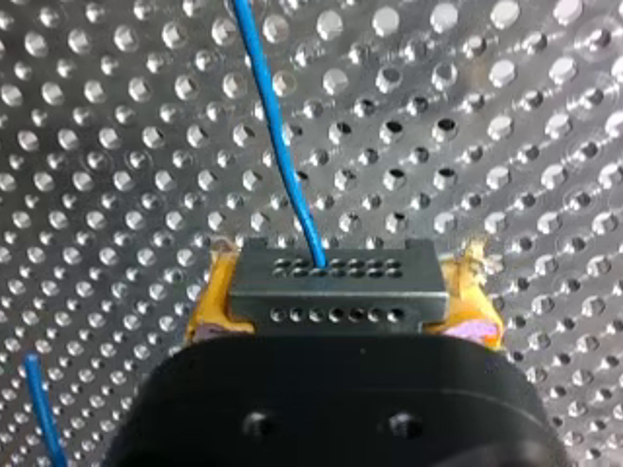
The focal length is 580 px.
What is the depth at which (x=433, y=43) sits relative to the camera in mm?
205

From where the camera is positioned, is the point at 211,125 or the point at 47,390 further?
the point at 47,390

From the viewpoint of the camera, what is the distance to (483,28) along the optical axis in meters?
0.198

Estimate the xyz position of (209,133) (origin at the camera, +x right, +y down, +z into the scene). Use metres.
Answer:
(-0.042, -0.041, 0.242)

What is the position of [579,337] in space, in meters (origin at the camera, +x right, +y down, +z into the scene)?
(0.117, 0.045, 0.250)

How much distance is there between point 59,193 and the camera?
275mm

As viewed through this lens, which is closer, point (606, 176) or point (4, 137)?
point (606, 176)

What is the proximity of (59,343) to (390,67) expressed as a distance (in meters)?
0.237

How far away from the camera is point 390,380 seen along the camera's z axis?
0.255 ft

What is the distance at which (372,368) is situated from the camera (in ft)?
0.262

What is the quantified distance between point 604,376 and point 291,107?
0.182 m

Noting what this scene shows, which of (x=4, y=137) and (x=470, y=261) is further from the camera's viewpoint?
(x=4, y=137)

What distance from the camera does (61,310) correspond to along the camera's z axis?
12.35 inches

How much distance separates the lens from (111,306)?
308 mm

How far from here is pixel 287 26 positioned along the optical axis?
0.213 meters

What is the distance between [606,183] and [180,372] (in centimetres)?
19.0

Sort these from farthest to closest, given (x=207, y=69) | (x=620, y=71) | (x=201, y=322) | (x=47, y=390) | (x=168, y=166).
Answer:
(x=47, y=390) > (x=168, y=166) > (x=207, y=69) > (x=620, y=71) > (x=201, y=322)

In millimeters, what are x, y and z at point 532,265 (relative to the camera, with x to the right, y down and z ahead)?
(92, 13, 238)

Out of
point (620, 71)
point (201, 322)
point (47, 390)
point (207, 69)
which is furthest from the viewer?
point (47, 390)

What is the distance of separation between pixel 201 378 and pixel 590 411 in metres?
0.248

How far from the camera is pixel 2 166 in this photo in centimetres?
27.4

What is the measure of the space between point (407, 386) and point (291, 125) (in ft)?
0.559

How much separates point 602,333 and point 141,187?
211 mm
